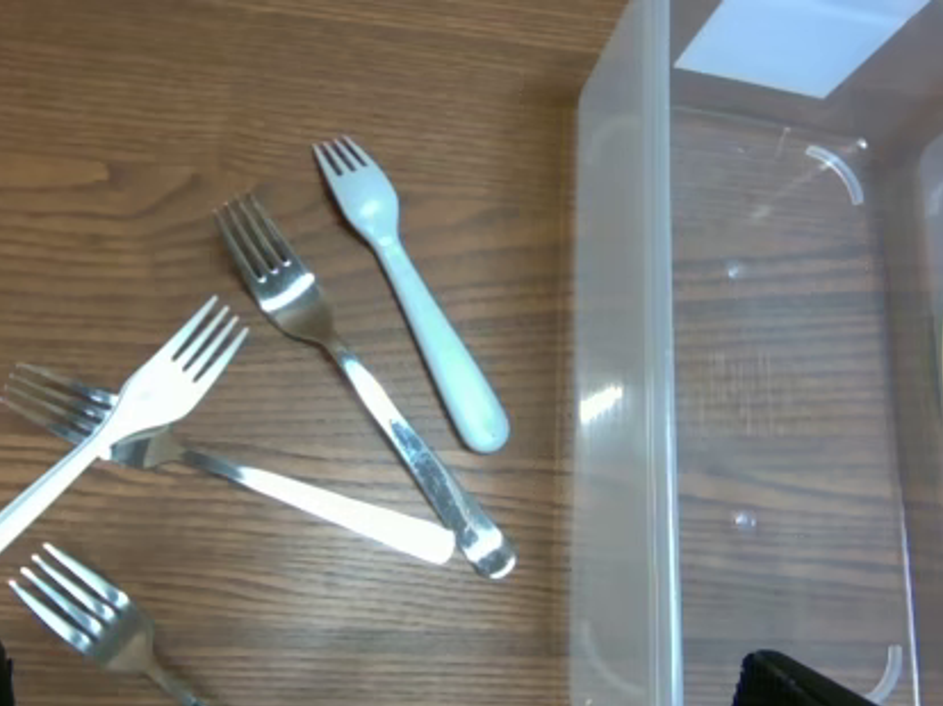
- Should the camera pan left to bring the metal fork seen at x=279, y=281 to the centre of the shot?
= yes
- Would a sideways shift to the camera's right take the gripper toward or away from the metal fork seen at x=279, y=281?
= away from
